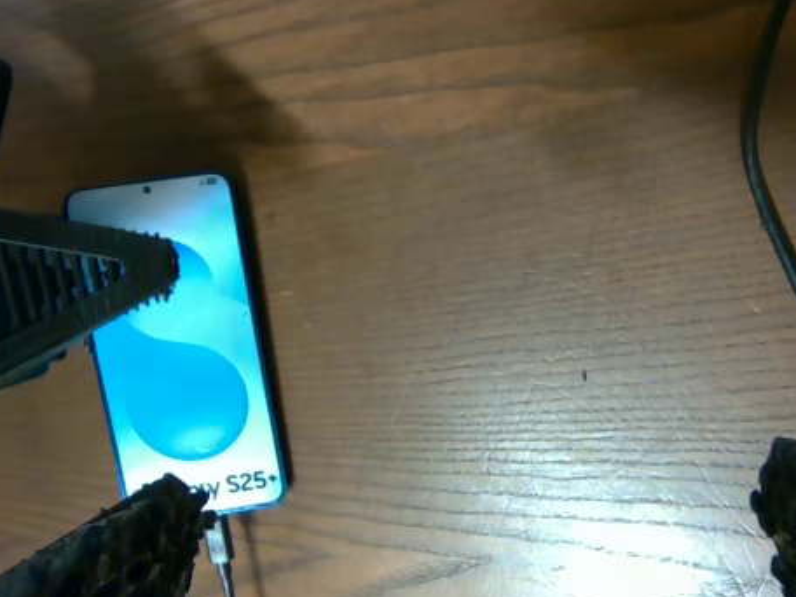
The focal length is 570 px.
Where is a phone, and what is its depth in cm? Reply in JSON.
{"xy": [187, 384], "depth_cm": 26.2}
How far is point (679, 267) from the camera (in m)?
0.201
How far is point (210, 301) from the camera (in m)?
0.259
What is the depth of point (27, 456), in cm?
33.9
